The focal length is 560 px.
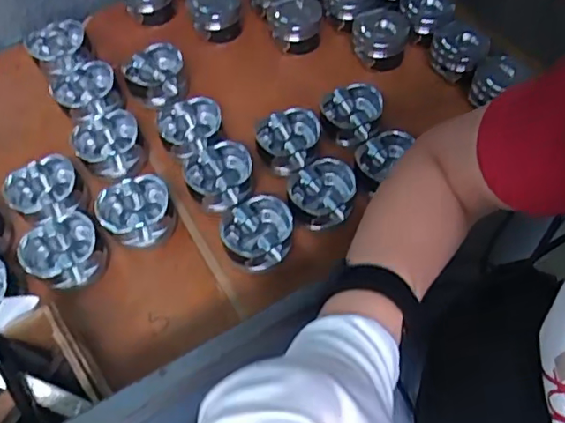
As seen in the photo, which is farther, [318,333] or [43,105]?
[43,105]

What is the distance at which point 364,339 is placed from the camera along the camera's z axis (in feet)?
1.013

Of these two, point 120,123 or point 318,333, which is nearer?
point 318,333

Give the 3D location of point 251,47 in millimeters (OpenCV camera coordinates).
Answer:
(-47, -250, 856)

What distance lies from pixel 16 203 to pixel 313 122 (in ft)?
1.249

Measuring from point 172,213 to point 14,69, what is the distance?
40.1cm

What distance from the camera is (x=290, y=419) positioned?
23.5cm

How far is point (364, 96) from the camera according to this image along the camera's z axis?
2.573 feet

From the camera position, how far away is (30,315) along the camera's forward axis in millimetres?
570

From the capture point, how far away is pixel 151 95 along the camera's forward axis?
2.580 feet

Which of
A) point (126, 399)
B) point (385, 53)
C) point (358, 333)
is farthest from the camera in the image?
point (385, 53)

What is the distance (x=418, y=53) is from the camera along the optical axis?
882 mm

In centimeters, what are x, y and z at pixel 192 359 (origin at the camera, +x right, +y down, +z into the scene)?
(-6.6, 10.9, 41.8)

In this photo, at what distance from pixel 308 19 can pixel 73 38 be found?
349mm

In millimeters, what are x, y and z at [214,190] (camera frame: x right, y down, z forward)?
(-81, -25, 688)

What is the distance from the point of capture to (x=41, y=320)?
1.888 feet

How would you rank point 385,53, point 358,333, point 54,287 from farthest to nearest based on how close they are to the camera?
point 385,53
point 54,287
point 358,333

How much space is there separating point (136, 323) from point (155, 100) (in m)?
0.314

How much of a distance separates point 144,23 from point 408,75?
43.2cm

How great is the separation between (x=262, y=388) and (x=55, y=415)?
407 millimetres

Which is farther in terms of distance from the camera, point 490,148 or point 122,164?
point 122,164

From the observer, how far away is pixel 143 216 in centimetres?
68.0

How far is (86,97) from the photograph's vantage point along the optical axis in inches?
30.42
